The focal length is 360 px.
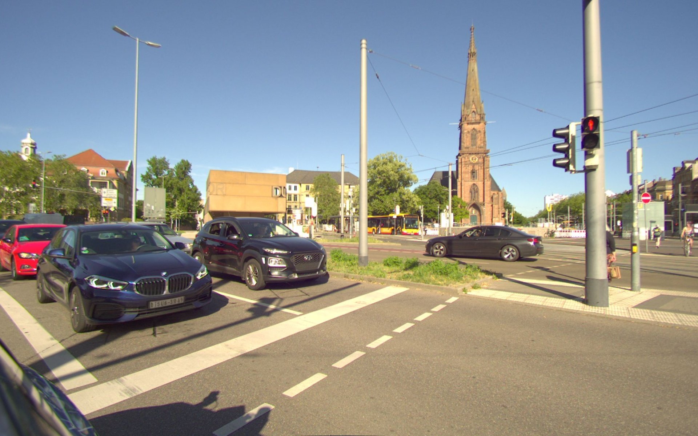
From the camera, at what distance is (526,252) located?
14323 millimetres

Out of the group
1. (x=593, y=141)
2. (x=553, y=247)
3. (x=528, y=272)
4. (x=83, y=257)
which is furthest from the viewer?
(x=553, y=247)

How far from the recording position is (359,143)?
1153 cm

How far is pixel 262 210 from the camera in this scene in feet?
147

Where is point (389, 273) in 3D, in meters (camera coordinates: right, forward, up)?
(1.24, 9.85, -1.50)

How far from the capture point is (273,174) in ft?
149

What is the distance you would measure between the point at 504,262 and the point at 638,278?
21.0 ft

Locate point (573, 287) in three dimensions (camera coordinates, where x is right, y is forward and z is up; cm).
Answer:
(527, 833, -159)

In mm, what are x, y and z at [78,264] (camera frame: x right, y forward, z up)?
(-3722, 5096, -653)

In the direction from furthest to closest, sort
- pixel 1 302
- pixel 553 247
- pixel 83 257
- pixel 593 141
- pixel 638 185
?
pixel 553 247 > pixel 638 185 > pixel 1 302 > pixel 593 141 > pixel 83 257

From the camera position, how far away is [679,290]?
7996mm

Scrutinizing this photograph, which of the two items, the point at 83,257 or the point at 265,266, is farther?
the point at 265,266

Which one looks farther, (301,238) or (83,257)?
(301,238)

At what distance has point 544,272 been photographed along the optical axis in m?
11.4

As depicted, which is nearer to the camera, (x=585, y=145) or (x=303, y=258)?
(x=585, y=145)

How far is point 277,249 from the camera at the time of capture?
7.55 m

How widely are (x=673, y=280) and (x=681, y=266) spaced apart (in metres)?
4.81

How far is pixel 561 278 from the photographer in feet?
33.9

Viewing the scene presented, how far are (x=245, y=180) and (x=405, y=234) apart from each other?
69.9 feet

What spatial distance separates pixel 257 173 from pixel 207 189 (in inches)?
306

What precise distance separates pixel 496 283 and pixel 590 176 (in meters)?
3.50

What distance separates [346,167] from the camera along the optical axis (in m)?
30.6

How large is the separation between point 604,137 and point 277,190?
137ft
